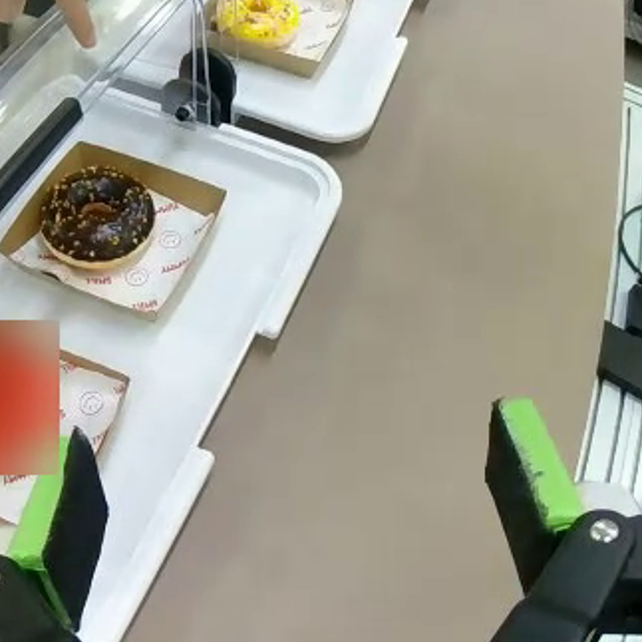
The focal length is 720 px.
The width across the chocolate donut works out to 9.3 cm.
